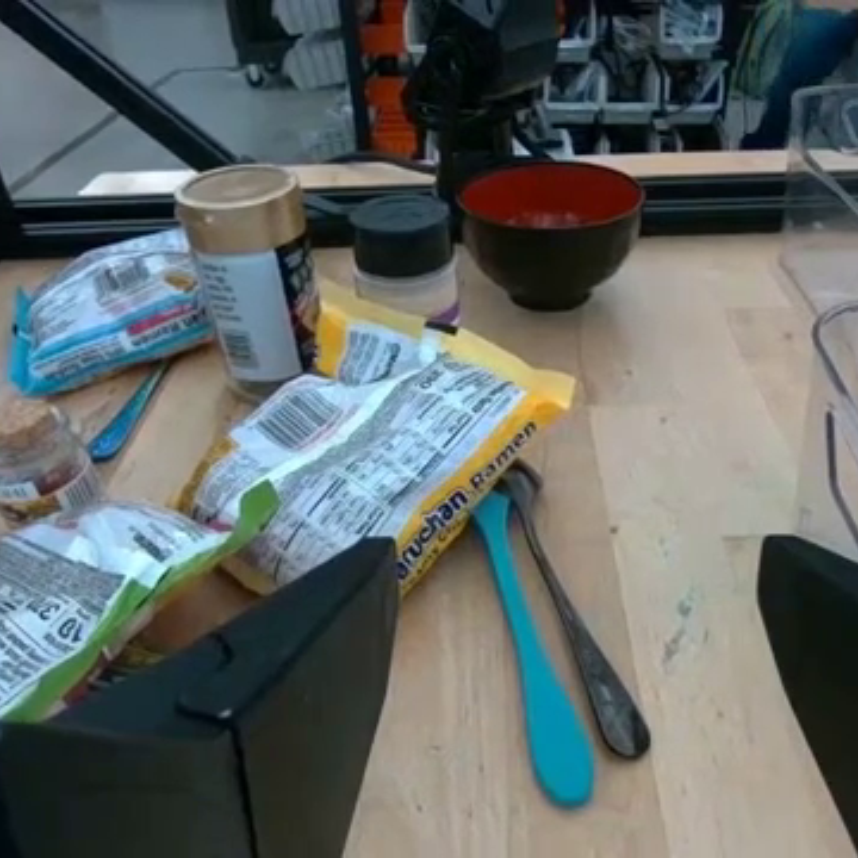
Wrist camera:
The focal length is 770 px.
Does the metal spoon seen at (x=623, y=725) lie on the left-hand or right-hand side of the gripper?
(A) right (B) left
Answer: (A)
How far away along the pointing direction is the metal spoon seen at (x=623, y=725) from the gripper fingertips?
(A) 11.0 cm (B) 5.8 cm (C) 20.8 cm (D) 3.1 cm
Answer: (A)
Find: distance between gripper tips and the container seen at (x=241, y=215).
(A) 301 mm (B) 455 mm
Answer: (A)
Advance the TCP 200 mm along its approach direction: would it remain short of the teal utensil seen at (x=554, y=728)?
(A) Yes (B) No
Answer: (B)
